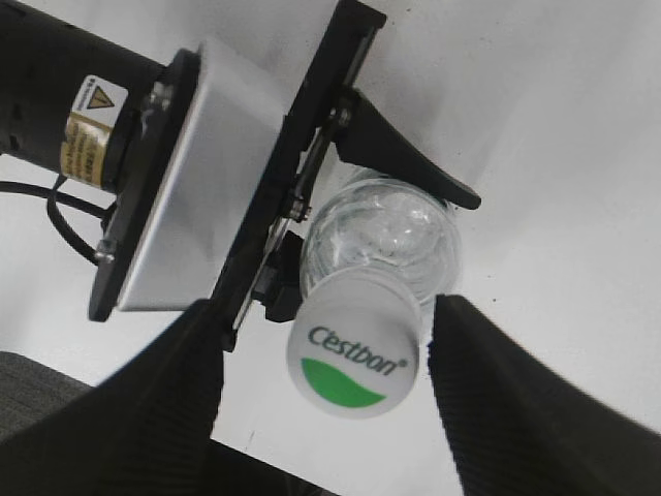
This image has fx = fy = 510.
Prompt: depth from camera for pixel (463, 361)
[A] 0.048 m [B] 0.097 m
Response: B

Prompt: Compute the norm of the vector from the cap at (353, 357) to pixel (463, 361).
[A] 0.015 m [B] 0.030 m [C] 0.007 m [D] 0.061 m
Response: B

Prompt: How much farther off is the cap at (353, 357) than pixel (485, 476)?
[A] 0.015 m [B] 0.031 m
Response: B

Prompt: How far does pixel (534, 97) lie from the point of view of this shot?
[A] 0.251 m [B] 0.169 m [C] 0.558 m [D] 0.374 m
Response: A

Prompt: the depth at pixel (635, 403)?
[A] 0.126 m [B] 0.284 m [C] 0.189 m [D] 0.425 m
Response: B

Prompt: Which is nearest the camera out of pixel (202, 115) and pixel (614, 60)?
[A] pixel (614, 60) [B] pixel (202, 115)
Response: B

Prompt: Distance of pixel (577, 408) from the lens?
[A] 0.126 m [B] 0.074 m
Response: B

